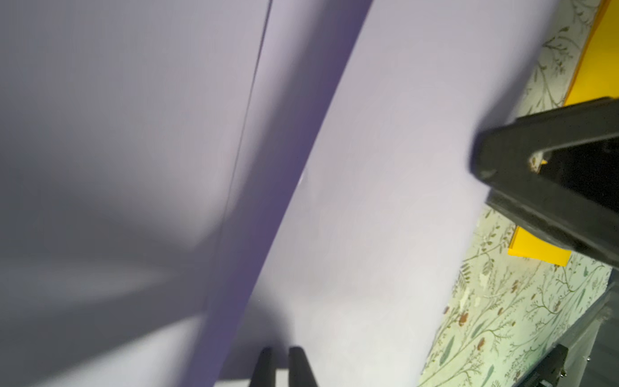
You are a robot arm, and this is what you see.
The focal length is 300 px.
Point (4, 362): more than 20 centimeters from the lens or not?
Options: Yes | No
No
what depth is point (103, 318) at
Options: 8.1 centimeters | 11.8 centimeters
8.1 centimeters
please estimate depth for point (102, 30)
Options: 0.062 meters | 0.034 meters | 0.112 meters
0.062 meters
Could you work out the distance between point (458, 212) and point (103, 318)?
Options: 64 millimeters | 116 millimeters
116 millimeters
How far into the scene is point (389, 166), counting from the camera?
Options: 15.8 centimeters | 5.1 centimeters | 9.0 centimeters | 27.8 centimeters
9.0 centimeters
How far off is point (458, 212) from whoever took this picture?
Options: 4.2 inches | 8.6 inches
4.2 inches
